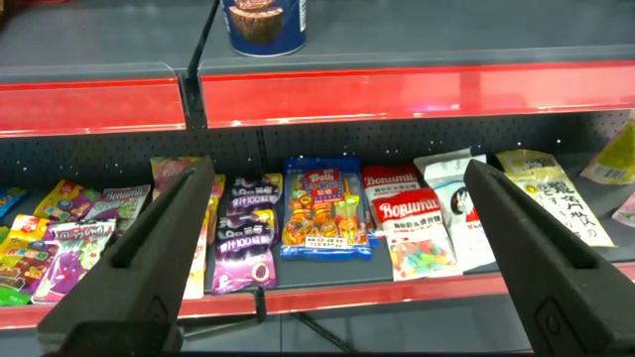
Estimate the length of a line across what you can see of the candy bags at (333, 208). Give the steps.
Real span ≈ 15.1 cm
Edge pixels: (285, 208), (364, 208)
Span in pixels = 364 - 285 = 79 px
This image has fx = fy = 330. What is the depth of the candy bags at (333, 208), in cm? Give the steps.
Depth = focal length * real span / span in pixels = 330 * 15.1 / 79 = 63.1 cm
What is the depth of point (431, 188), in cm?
64.0
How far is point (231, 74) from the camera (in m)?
0.25
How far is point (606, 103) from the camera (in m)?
0.27
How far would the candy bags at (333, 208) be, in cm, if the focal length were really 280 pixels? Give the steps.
Depth = focal length * real span / span in pixels = 280 * 15.1 / 79 = 53.5 cm
